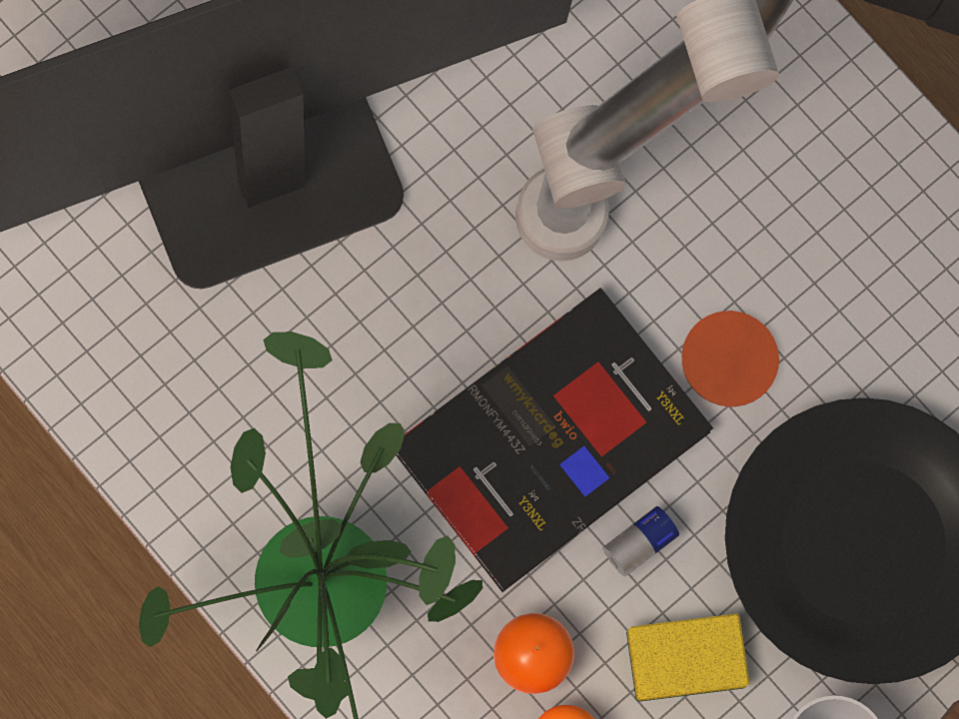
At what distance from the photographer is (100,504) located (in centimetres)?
326.4

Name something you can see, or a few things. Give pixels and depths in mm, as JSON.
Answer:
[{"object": "battery", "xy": [640, 541], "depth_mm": 2463}, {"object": "coaster", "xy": [730, 359], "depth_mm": 2533}]

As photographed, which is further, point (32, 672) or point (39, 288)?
point (32, 672)

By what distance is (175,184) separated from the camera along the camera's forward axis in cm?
253.4

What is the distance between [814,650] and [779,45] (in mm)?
564

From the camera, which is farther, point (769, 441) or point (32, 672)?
point (32, 672)

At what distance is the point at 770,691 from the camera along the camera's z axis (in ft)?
8.116

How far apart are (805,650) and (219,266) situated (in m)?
0.622

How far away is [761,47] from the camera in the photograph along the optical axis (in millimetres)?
2147

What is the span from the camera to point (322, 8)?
85.83 inches

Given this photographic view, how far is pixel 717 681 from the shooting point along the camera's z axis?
8.032ft

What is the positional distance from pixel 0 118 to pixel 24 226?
1.334 feet

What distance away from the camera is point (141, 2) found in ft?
8.466

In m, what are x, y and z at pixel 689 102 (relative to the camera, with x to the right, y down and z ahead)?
(0.165, -0.202, 2.213)

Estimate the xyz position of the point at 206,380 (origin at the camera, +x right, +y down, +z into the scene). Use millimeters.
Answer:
(-243, 19, 2507)

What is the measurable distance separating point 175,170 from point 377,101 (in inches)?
7.69

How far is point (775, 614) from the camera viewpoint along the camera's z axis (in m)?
2.473
